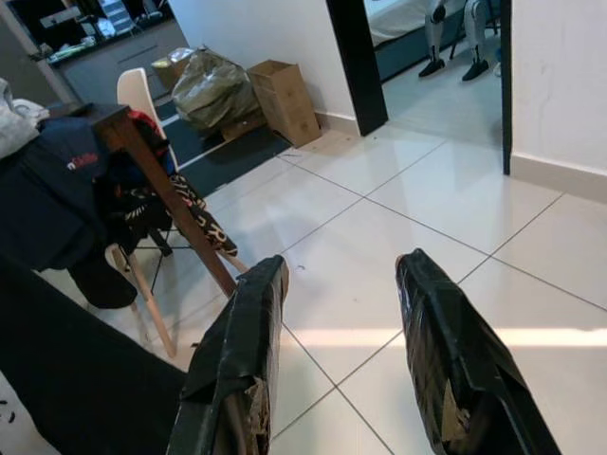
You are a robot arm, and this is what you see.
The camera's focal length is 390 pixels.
For the spot at pixel (244,294) and the spot at pixel (111,263), which is farther from the camera?
Answer: The spot at pixel (111,263).
Who's closer to the camera, the spot at pixel (368,204) or the spot at pixel (132,91)?
Answer: The spot at pixel (132,91).
Could you tell me how far apart the spot at pixel (244,294) and the spot at pixel (132,91) really are? Report lengths in centimetres.
Answer: 119.7 cm.
Could you tell me how far apart the spot at pixel (368,204) and the spot at pixel (111,263) really are? Report lengths in centimetres.
Answer: 86.3 cm.
How much more distant than the spot at pixel (58,211) is the spot at pixel (580,96)? Report lengths in centimetres.
Answer: 21.5 cm.
What is the distance between the camera and the spot at pixel (446,282)? Report lengths in centimetres.
Answer: 8.1 cm.
Let me check the distance from the spot at pixel (580,96) to the spot at pixel (446,282). Report lengths in centimetres.
Answer: 116.4 cm.
